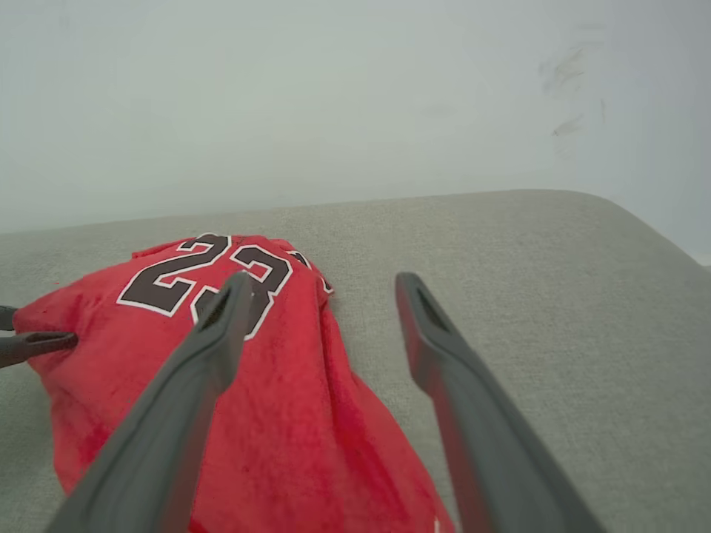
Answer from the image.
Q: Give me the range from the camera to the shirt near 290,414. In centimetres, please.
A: 19.2 cm.
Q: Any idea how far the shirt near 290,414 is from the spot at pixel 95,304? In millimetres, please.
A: 151 mm.
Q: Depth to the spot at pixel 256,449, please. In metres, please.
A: 0.179 m.
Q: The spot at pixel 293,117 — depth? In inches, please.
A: 22.6 in.
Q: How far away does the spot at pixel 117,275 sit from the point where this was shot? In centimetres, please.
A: 23.7 cm.
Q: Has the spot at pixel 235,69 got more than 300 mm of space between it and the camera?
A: Yep.
